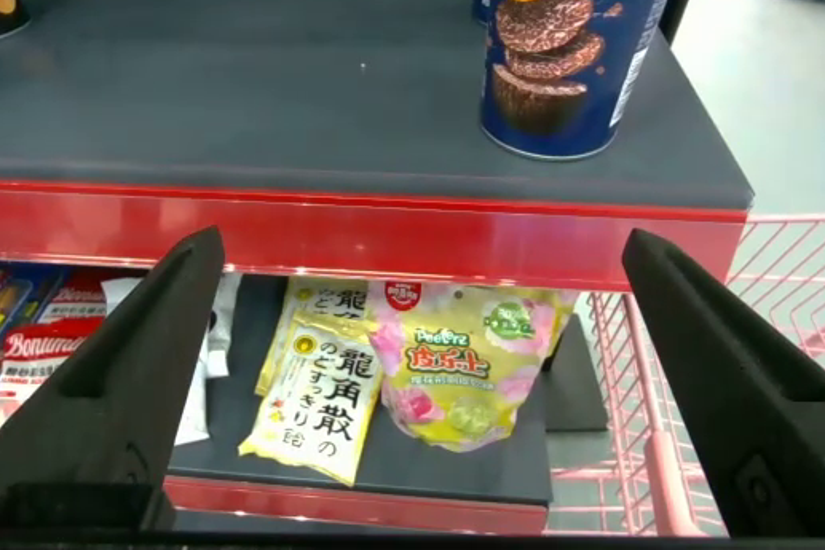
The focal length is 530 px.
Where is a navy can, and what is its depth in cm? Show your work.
Position in the image: (568, 37)
Endpoints: (487, 57), (639, 70)
Span in the image = √((639 - 487)² + (70 - 57)²) = 153 px
True span ≈ 6.2 cm
Distance = focal length · true span / span in the image = 530 · 6.2 / 153 = 21.5 cm
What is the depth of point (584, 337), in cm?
121.3
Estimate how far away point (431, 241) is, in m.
0.235
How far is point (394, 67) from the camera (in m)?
0.303
